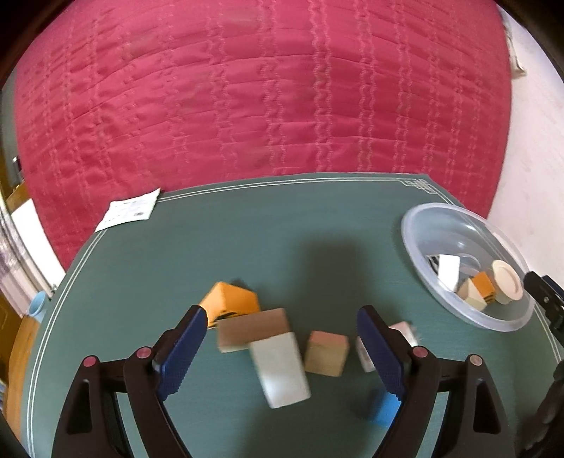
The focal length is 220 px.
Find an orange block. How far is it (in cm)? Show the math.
Position in the image: (228, 304)
Edges: (221, 281), (233, 317)
Span in pixels = √((233 − 221)² + (317 − 281)²) = 38 px
Physical span ≈ 3.3 cm
Distance from the camera = focal length × physical span / span in pixels = 220 × 3.3 / 38 = 19.1 cm
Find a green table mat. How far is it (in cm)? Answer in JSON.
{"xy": [246, 228], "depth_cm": 29.6}
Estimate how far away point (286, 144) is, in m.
0.41
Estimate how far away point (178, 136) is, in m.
0.36
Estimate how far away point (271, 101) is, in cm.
35.0
